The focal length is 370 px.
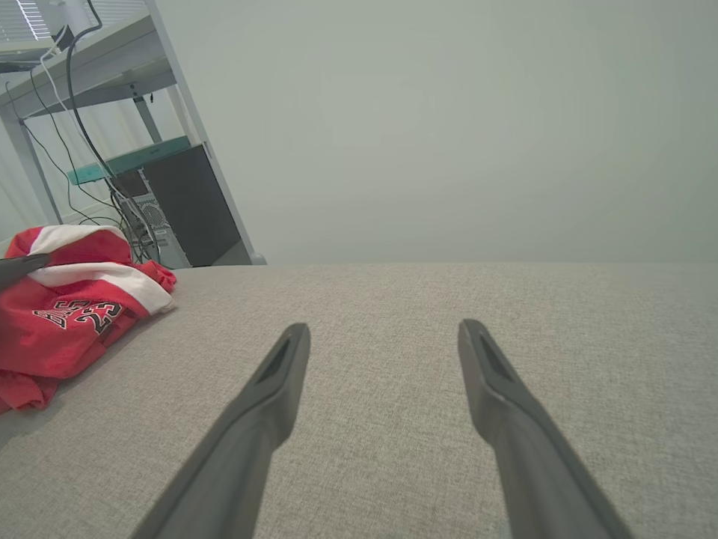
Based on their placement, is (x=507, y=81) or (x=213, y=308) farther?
(x=507, y=81)

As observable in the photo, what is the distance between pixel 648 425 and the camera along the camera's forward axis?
0.154m

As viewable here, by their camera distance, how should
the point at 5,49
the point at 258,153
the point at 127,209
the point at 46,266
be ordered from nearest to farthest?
the point at 46,266 → the point at 258,153 → the point at 127,209 → the point at 5,49

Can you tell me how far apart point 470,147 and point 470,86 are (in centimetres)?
8.3

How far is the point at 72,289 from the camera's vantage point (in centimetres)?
34.1

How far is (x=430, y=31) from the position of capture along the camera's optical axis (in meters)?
0.534

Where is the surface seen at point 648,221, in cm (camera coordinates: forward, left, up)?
(51.0, -41.6, 6.9)

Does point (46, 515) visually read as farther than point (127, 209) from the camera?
No

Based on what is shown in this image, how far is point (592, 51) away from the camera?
1.511 feet

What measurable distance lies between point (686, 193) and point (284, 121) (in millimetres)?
642

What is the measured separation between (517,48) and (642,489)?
53.6cm

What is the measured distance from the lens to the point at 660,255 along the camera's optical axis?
520 mm

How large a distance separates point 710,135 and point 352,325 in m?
0.517

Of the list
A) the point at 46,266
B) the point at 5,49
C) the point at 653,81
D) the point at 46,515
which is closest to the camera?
the point at 46,515

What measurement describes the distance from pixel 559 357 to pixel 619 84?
0.440 meters

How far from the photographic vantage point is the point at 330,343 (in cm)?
27.1

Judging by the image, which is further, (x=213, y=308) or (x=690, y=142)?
(x=690, y=142)

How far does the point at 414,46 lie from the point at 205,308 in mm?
465

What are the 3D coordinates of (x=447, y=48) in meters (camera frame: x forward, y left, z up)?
(0.533, -0.125, 0.310)

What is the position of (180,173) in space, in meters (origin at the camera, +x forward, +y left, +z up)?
(1.484, 0.688, 0.368)

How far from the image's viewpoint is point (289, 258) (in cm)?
85.9

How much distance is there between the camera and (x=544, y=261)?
1.971 feet

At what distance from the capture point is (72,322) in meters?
0.309
